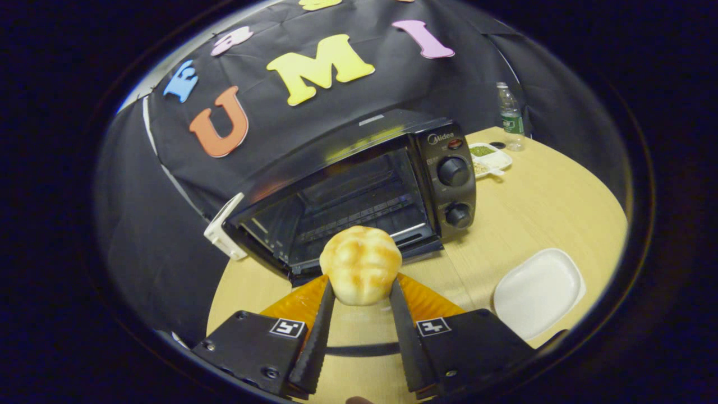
Which is farther from the spot the photo was taken from, the point at (363,100) or the bun located at (360,264)?
Answer: point at (363,100)
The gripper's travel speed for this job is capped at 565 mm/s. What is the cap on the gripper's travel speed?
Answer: The travel speed is capped at 565 mm/s.
depth from camera for the point at (465,97)
I need it in centimeters. A rough figure will do. Number only.
Answer: 49
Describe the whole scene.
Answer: A gripper holds a round, bread-like item in front of a black toaster oven on a light wooden table. A white dish sits to the right, and a clear plastic bottle stands further back. Colourful letters are fixed to a dark cloth behind the table.
What is the distance between the camera and the point at (501,127)? I need it in centimeters. A rough figure will do. Number only.
Answer: 53
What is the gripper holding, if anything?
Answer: It is holding a round, golden-topped bun.
Estimate how far from the lens the point at (459,256) is. I need it in centimeters. A rough figure will do. Number only.
Answer: 23
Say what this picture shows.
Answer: It is a fisheye view of a gripper holding a bun in front of a toaster oven on a table.
